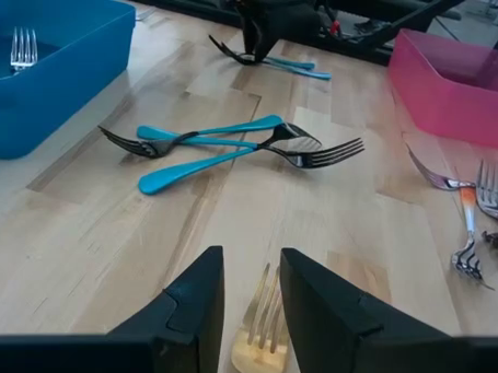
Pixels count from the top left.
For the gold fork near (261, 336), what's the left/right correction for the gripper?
Right by 0.011 m.
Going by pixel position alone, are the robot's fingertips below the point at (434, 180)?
Yes.
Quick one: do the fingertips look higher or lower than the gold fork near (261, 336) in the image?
Higher.
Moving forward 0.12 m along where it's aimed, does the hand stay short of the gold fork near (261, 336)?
No.
